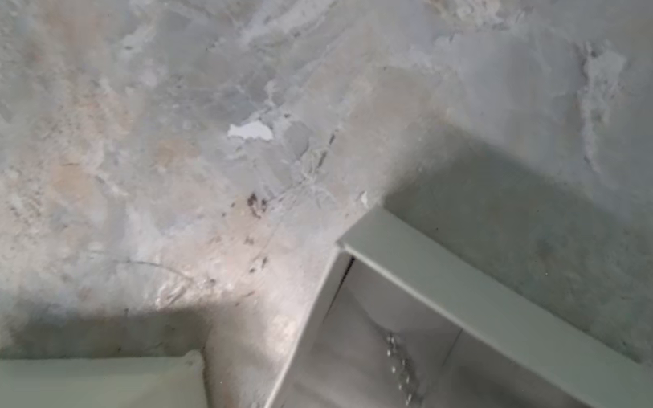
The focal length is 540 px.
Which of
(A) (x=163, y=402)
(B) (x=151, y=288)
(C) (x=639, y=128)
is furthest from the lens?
(B) (x=151, y=288)

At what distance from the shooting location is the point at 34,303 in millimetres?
164

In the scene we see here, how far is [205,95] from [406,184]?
0.176ft

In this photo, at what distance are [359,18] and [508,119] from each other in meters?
0.04

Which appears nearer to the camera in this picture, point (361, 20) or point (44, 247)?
point (361, 20)

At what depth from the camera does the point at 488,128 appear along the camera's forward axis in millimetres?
119

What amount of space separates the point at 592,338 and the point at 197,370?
0.326ft

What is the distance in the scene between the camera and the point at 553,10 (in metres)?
0.11

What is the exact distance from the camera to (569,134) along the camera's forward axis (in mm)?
114

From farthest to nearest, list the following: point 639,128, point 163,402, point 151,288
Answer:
point 151,288, point 163,402, point 639,128

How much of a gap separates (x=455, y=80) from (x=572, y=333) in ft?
0.19

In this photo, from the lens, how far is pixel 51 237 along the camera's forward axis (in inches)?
6.22

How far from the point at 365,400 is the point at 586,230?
0.06 meters

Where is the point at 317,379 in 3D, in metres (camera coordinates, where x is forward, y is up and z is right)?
(0.128, -0.039, -0.001)

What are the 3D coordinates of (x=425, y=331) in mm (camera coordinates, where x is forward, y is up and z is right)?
(121, -27, 23)

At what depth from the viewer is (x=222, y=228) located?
142 mm

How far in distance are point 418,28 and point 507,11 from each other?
1.9 centimetres

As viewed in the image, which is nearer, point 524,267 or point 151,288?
point 524,267

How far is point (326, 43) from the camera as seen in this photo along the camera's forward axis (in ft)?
0.42

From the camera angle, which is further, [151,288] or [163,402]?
[151,288]

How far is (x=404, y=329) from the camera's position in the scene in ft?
0.40

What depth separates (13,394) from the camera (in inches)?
5.50

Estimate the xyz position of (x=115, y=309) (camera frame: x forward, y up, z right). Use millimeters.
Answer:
(156, -27, -57)
